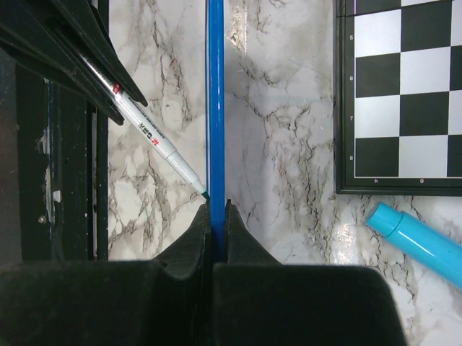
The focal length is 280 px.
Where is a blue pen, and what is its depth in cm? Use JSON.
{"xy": [409, 234], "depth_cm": 23.7}
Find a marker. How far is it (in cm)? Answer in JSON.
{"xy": [128, 108], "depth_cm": 15.7}
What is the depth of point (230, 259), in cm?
8.1
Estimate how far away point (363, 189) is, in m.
0.25
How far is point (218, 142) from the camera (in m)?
0.11
